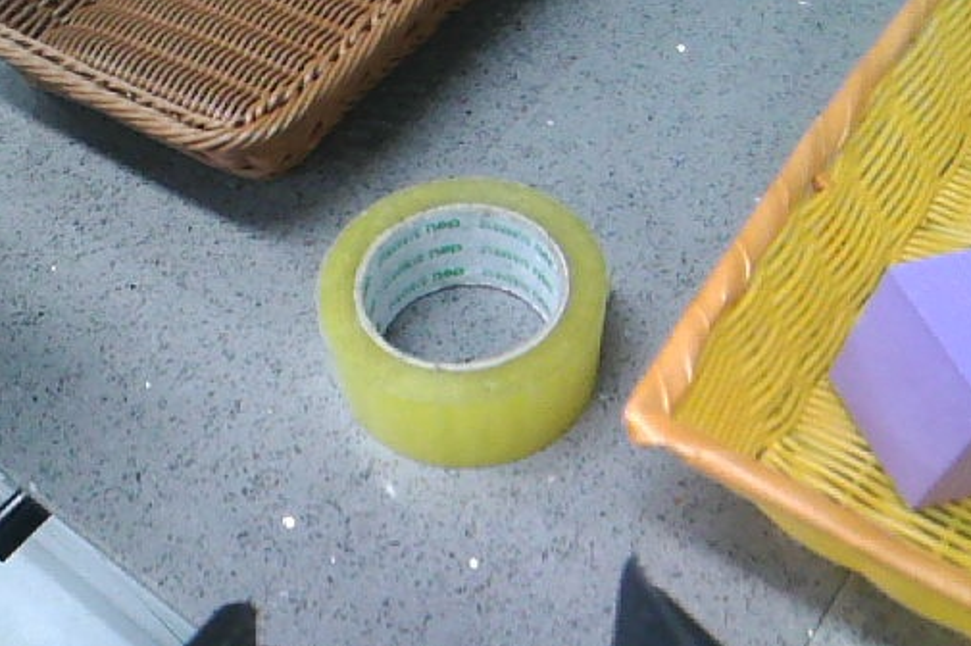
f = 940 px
I'm curious how wide the tape at [443, 235] is.
=> approximately 105mm
